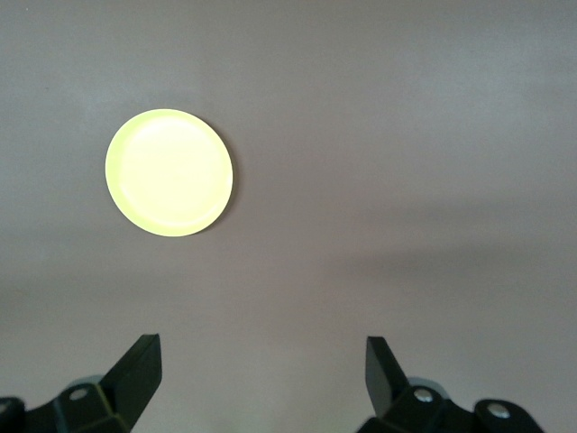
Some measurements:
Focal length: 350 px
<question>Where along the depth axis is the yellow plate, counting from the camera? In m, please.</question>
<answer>0.520</answer>
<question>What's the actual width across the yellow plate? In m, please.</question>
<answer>0.185</answer>
